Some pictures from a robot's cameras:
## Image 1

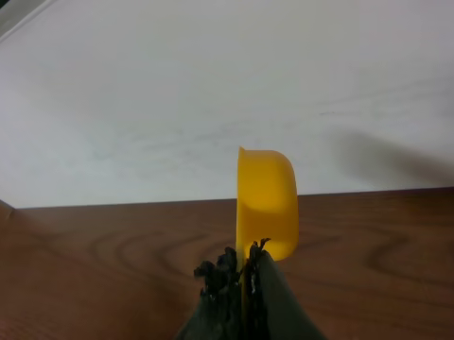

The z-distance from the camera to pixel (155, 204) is 24 inches.
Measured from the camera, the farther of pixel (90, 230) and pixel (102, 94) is pixel (90, 230).
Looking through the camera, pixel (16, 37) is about 14 inches away.
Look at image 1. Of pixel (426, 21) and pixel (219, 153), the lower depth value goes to pixel (426, 21).
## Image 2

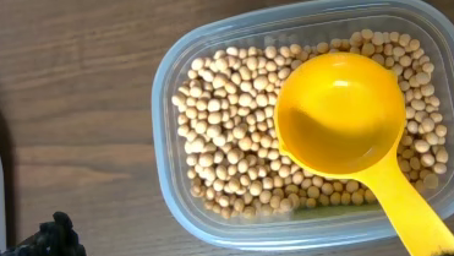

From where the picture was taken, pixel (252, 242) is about 8 inches away.
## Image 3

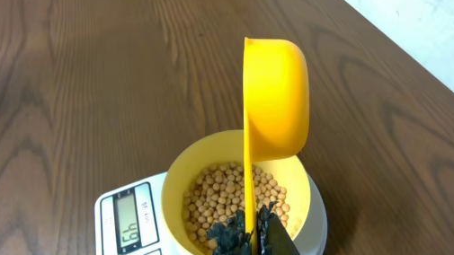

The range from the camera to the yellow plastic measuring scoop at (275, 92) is 5 inches.
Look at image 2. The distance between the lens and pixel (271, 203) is 8 inches.
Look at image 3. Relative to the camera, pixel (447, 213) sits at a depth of 11 inches.
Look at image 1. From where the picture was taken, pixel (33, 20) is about 13 inches away.
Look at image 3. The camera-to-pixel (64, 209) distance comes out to 13 inches.
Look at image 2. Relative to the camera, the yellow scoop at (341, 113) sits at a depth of 8 inches.
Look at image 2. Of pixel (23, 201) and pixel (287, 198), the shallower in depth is pixel (287, 198).
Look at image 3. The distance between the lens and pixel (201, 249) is 9 inches.
